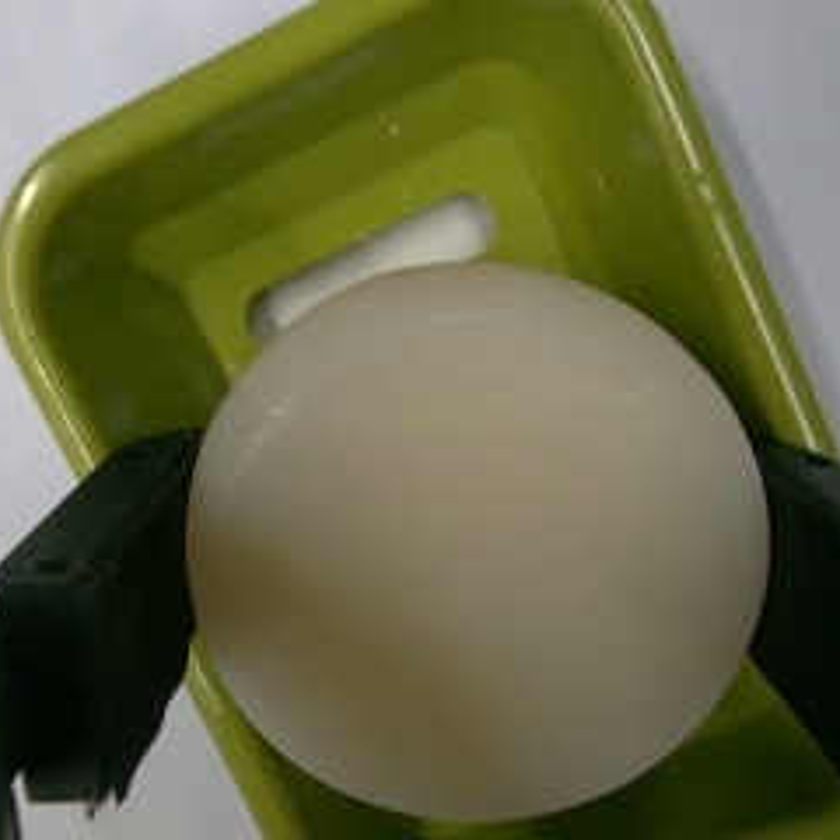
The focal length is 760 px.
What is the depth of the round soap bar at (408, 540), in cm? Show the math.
True size ~ 6.0 cm
Edges: (190, 540), (764, 540)
Size in pixels = 764 - 190 = 574 px
Depth = focal length * true size / size in pixels = 760 * 6.0 / 574 = 7.9 cm
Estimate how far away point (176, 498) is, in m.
0.083
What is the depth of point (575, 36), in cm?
9.6
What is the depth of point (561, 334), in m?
0.075
